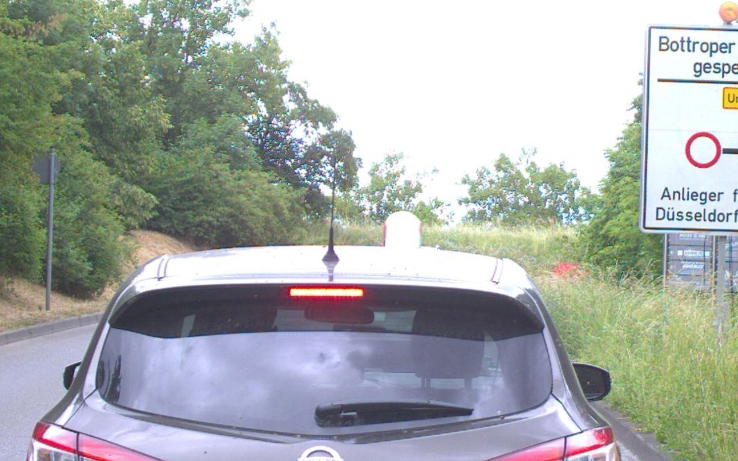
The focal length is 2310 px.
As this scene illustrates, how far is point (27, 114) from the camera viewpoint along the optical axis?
114 feet

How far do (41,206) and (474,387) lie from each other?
3745cm

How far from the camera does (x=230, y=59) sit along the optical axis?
254 feet

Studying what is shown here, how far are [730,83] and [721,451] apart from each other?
8516 mm

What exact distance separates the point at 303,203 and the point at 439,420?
224 ft

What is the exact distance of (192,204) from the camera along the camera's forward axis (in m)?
71.5

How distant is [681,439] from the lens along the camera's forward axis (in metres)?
16.7

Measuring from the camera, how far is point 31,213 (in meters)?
43.2

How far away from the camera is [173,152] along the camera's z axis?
70502 mm

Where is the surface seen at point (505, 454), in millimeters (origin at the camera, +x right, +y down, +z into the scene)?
(346, 565, 5845)

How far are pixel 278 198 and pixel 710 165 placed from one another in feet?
172

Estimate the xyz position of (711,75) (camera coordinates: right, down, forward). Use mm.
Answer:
(3292, -1481, 22111)

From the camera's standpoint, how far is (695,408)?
16.6 m

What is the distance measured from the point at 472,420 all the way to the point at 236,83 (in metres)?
71.5

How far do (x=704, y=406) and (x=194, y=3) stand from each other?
63.4 m

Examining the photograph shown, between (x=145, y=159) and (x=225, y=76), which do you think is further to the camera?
(x=225, y=76)

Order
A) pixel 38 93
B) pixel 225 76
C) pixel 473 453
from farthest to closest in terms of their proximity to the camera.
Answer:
pixel 225 76 → pixel 38 93 → pixel 473 453

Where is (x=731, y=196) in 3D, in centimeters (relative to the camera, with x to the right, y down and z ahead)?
(349, -33, 2205)

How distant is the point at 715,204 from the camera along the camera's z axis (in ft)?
72.4

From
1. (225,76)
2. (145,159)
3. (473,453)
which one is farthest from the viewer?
(225,76)

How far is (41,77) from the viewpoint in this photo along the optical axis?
35.3 m

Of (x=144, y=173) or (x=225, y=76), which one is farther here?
(x=225, y=76)
